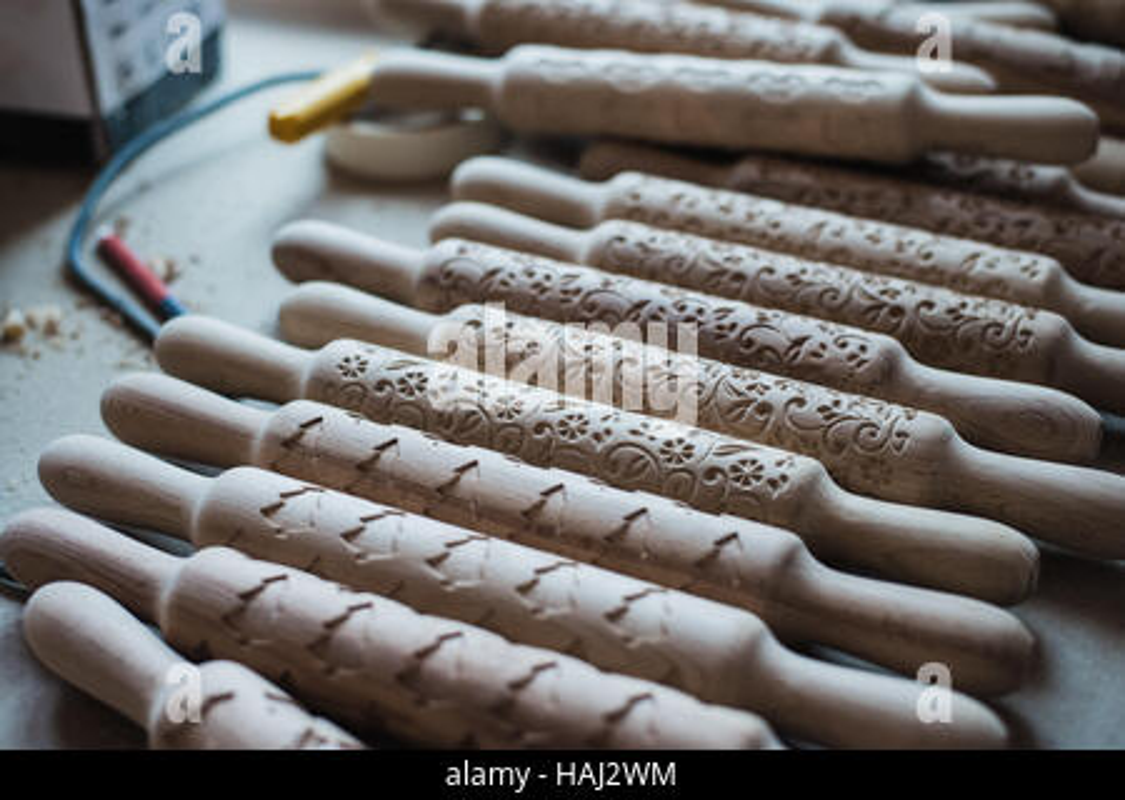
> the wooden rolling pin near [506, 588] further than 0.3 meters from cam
Yes
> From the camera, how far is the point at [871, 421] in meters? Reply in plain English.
0.823 meters.
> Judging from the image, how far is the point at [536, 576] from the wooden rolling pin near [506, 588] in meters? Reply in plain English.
Close to 0.013 meters.
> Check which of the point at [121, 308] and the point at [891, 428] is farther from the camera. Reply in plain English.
It's the point at [121, 308].
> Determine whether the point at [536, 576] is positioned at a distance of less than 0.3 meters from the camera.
No
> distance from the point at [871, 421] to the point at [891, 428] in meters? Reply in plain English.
Looks like 0.010 meters.
